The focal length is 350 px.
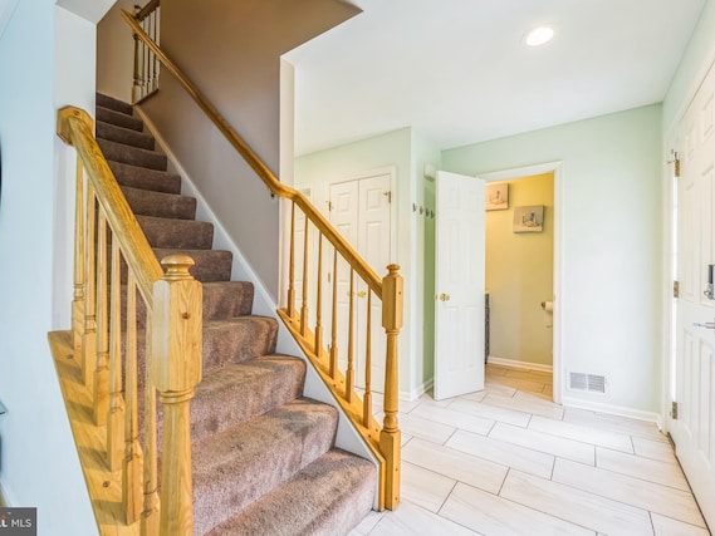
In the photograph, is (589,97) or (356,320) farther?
(356,320)

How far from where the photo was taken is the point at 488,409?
2873mm

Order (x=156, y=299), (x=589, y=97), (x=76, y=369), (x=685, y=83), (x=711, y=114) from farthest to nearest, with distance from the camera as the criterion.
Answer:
(x=589, y=97)
(x=685, y=83)
(x=711, y=114)
(x=76, y=369)
(x=156, y=299)

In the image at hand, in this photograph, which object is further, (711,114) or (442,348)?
(442,348)

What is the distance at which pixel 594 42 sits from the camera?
76.3 inches

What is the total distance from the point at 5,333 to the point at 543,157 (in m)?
3.90

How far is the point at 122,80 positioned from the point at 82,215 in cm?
383

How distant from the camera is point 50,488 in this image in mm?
1330

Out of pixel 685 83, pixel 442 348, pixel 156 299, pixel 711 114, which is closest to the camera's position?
pixel 156 299

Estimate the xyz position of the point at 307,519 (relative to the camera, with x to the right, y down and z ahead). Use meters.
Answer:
(-0.19, 0.96, 1.35)

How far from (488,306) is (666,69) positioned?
107 inches

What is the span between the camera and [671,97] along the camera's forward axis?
234cm

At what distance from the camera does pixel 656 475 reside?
78.3 inches

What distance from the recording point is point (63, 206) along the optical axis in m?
1.34

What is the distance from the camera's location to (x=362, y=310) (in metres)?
3.39

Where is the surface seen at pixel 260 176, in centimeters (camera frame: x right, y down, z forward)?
(-59, -55, 212)

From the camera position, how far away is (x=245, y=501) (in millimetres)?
1341

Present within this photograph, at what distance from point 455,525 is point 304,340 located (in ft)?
3.76

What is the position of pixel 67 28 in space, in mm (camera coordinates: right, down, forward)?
(-1146, -947, 1371)

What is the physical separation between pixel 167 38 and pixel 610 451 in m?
4.41

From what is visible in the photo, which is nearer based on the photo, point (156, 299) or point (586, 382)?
point (156, 299)

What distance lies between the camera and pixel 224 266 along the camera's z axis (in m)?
2.35

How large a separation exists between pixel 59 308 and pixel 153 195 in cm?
122
